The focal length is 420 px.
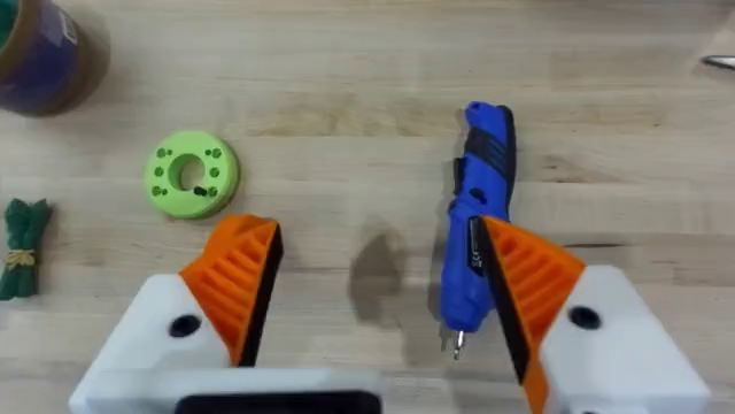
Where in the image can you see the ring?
(203, 191)

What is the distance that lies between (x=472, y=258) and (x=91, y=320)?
37.4 centimetres

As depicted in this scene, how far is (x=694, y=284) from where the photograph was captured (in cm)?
37.1

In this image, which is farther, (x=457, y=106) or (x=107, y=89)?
(x=107, y=89)

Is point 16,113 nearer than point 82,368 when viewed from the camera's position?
No

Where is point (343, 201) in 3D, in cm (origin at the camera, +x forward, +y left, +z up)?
(41.2, 2.8, -0.1)

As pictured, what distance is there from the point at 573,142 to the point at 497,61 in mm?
109

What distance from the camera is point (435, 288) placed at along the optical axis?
0.39 m

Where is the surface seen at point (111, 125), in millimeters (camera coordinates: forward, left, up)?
(448, 278, 80)

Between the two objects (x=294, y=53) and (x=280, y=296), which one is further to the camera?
(x=294, y=53)

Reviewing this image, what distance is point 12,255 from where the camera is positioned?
40.9 centimetres

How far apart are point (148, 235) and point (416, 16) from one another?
1.161 ft

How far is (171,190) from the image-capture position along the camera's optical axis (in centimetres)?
40.7

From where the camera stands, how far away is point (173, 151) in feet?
1.36

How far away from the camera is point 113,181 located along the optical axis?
437 mm

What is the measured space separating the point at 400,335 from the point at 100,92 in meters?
0.41

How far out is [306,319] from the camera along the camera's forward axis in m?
0.40

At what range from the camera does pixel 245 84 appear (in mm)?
441

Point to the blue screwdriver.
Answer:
[473,230]
